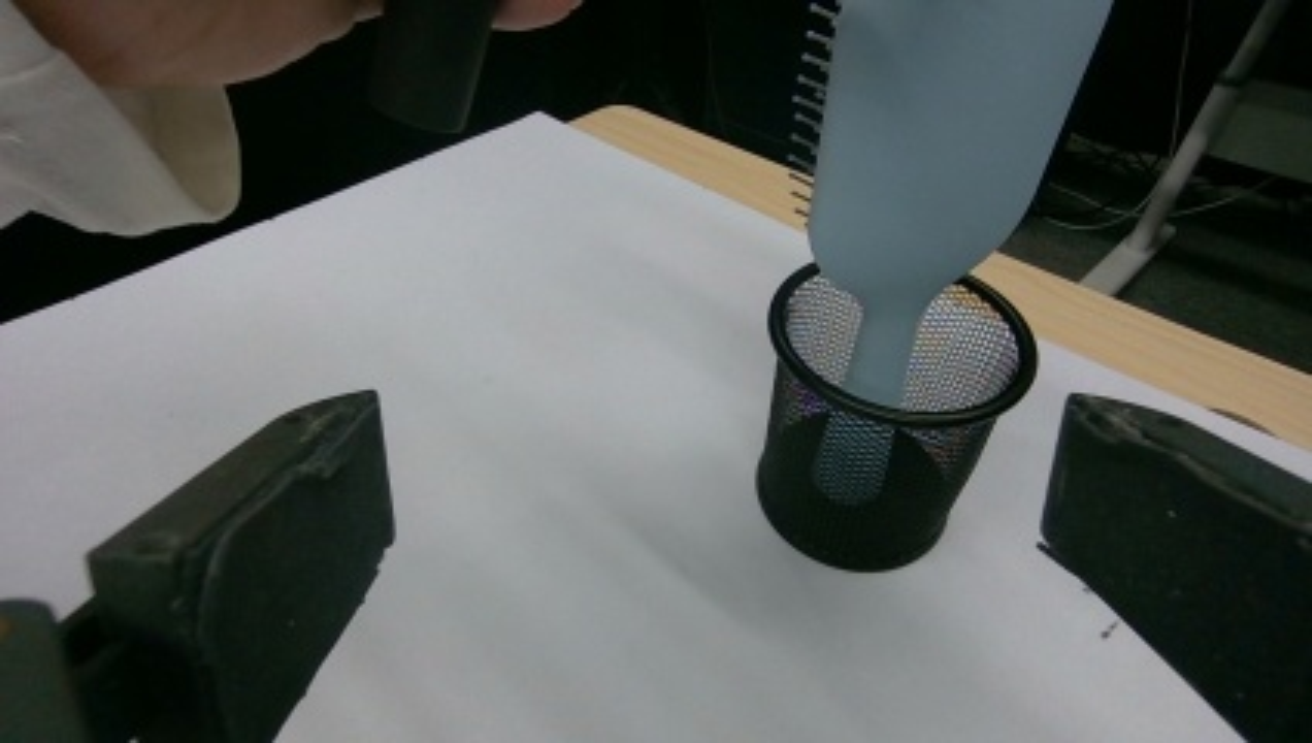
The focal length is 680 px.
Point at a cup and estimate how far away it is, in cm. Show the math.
Pixel: (895, 444)
Endpoints: (767, 412), (992, 430)
Apparent size = √((992 - 767)² + (430 - 412)²) = 226 px
Real size ≈ 7.9 cm
Distance from the camera = focal length × real size / apparent size = 680 × 7.9 / 226 = 23.8 cm
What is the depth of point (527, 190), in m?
0.50
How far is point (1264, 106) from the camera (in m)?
1.22
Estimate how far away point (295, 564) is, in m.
0.06
